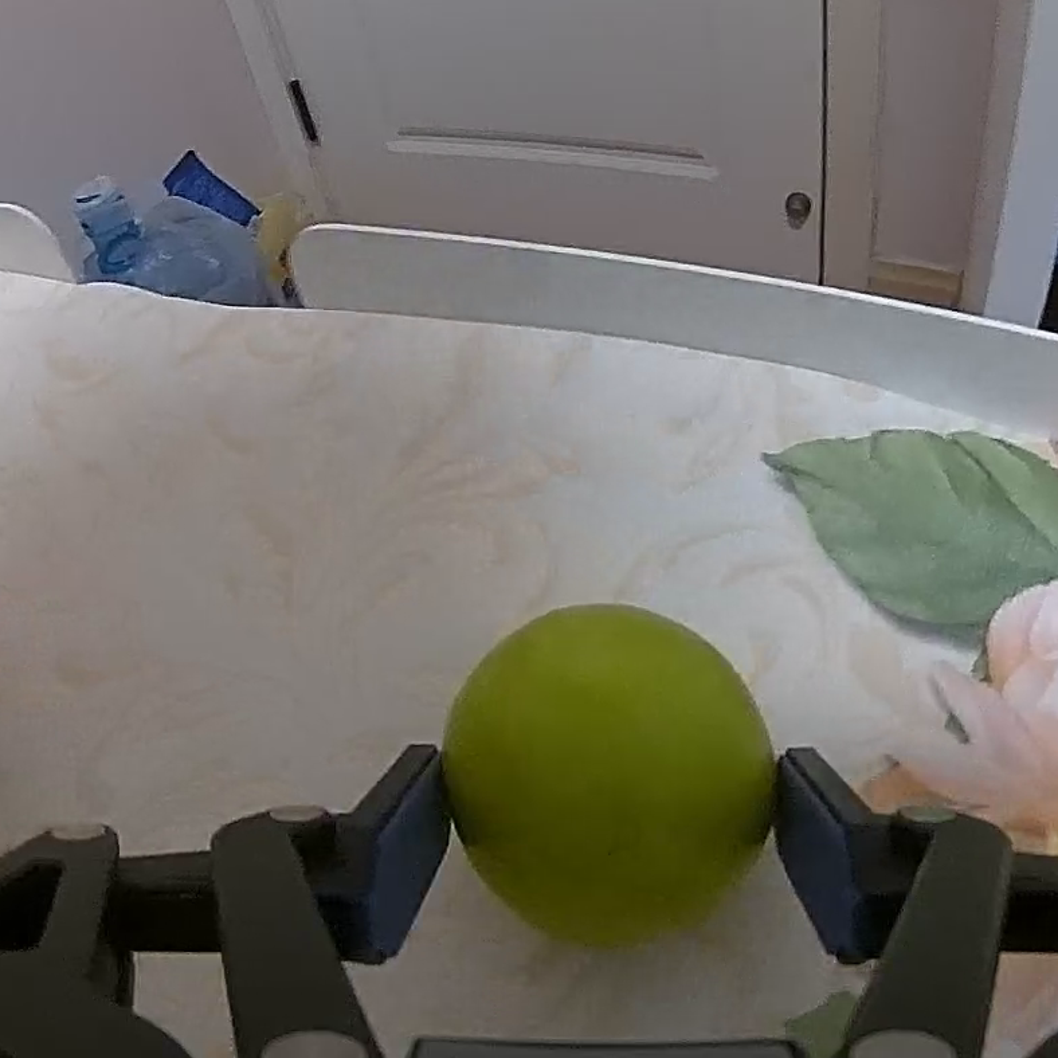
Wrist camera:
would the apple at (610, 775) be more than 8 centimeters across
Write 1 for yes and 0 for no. 0
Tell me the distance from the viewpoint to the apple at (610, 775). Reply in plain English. The z-distance from the camera to the apple at (610, 775) is 12 centimeters.
